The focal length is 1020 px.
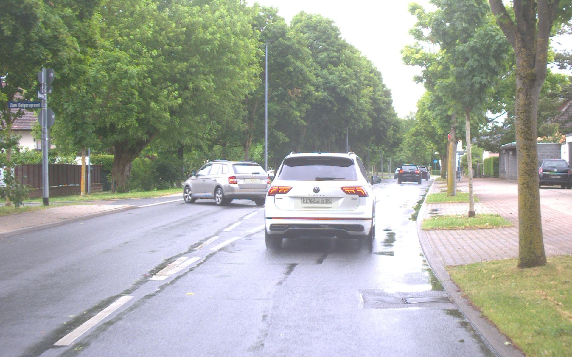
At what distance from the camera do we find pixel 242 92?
56.1m

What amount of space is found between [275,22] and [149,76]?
16643 millimetres

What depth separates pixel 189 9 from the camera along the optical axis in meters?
50.2

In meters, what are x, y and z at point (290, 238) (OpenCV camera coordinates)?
(0.10, 1.02, 16.49)

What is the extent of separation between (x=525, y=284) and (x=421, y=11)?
90.3 ft

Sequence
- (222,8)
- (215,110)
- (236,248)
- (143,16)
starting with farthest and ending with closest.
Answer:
(215,110), (222,8), (143,16), (236,248)

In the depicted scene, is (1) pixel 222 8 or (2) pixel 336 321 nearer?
(2) pixel 336 321

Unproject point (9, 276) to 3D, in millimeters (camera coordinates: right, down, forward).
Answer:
(-3389, 1247, 12589)

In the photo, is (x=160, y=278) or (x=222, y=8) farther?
(x=222, y=8)

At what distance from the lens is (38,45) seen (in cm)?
2133

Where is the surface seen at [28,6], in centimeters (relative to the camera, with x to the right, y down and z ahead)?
(-495, -325, 1978)

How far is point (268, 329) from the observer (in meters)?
8.90

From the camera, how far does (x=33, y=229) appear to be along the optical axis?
20120mm

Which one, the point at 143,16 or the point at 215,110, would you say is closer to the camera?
the point at 143,16

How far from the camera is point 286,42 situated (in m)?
62.7

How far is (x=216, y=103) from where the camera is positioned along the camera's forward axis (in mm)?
53807

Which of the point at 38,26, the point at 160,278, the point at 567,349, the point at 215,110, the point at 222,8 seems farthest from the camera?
the point at 215,110

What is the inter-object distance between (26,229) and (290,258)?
6.31 meters

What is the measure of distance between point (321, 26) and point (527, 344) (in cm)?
6737

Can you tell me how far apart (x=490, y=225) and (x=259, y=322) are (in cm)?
1315

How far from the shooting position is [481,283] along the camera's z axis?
1190cm

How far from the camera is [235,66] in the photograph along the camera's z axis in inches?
2036

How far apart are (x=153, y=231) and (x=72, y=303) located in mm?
10229
